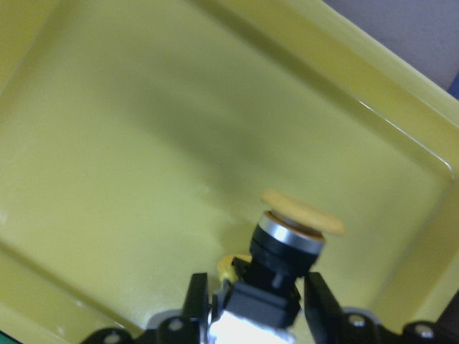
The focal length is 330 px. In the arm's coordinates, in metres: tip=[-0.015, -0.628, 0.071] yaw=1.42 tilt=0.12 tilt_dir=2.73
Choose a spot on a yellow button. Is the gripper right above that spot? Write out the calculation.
Yellow button: pixel (287, 247)
Where the gripper would land: (255, 292)
Offset right in the picture ≈ 0.011 m
Offset up in the picture ≈ 0.027 m
Picture right, in the arm's axes = (cos(yaw), sin(yaw)) = (cos(1.42), sin(1.42)) = (0.150, 0.989)
Picture up, in the arm's axes = (-sin(yaw), cos(yaw)) = (-0.989, 0.150)
Move = offset right * picture right + offset up * picture up = 0.011 * (0.150, 0.989) + 0.027 * (-0.989, 0.150) = (-0.025, 0.015) m
Goal = tip + move = (-0.015, -0.628) + (-0.025, 0.015) = (-0.040, -0.613) m
Distance to move = sqrt((-0.025)^2 + 0.015^2) = 0.029 m
Lined up (within 0.02 m)? 0.029 >= 0.02, so no
